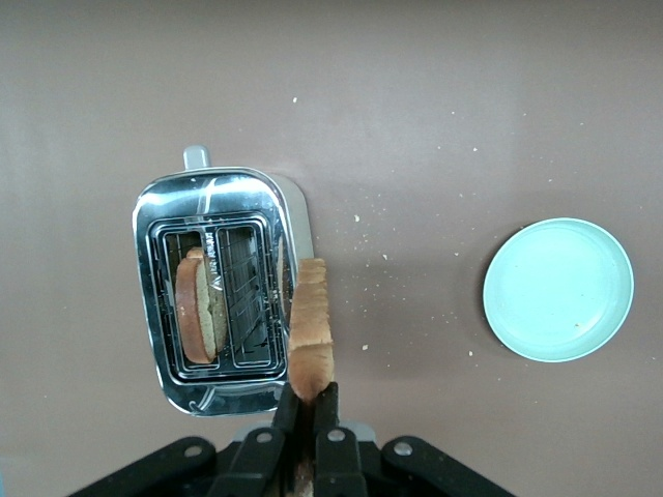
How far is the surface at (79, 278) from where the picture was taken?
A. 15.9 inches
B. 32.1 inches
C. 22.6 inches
C. 22.6 inches

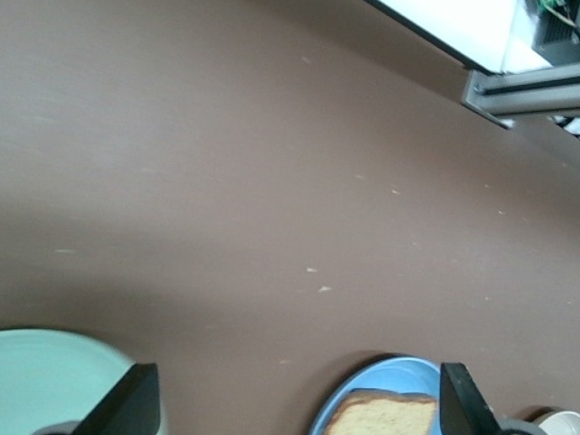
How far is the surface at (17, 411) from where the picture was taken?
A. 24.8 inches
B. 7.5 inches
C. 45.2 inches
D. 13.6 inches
D. 13.6 inches

